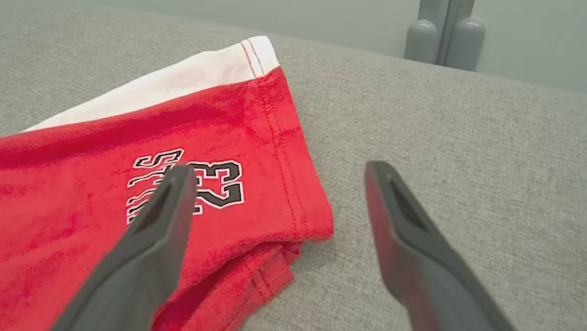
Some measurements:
Q: What's the depth to the surface at (306, 260)?
A: 19.6 cm
Q: What is the depth value of the surface at (15, 306)?
A: 16.9 cm
Q: Which is nearer in depth, the surface at (119, 219) or the surface at (473, 107)?
A: the surface at (119, 219)
Q: Does the surface at (325, 289) sit beyond the 39 cm mark from the camera? Reply YES or NO.
A: NO
Q: Does the surface at (53, 292) sit beyond the 10 cm mark from the camera? Reply YES or NO.
A: YES
Q: Depth reading at the surface at (562, 259)?
A: 19.1 cm
Q: How far apart, point to point, are the surface at (562, 259) and the surface at (119, 219)?
A: 20.1 cm
